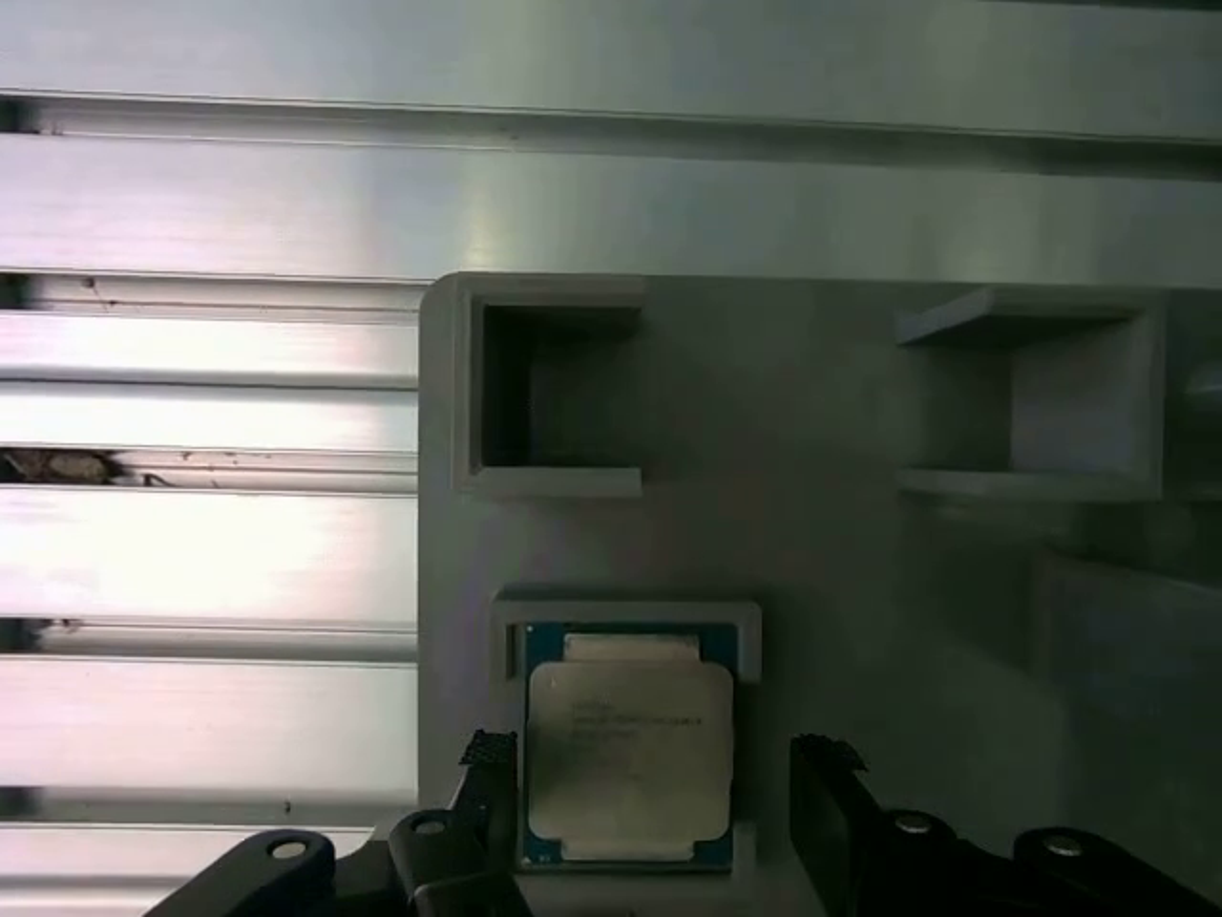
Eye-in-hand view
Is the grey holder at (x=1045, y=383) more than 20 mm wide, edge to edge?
yes
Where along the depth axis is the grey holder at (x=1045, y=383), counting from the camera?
158 mm
